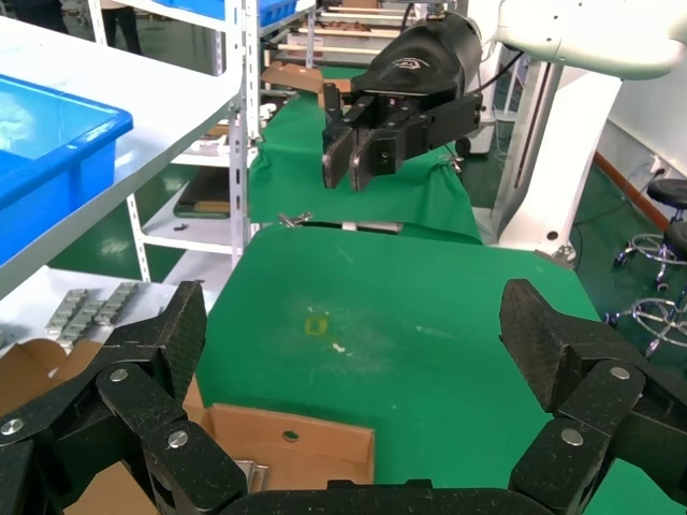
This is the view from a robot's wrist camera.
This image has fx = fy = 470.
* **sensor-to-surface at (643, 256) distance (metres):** 2.60
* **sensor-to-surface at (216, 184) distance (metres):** 1.96
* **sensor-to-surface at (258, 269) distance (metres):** 0.79
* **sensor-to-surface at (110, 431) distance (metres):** 0.10
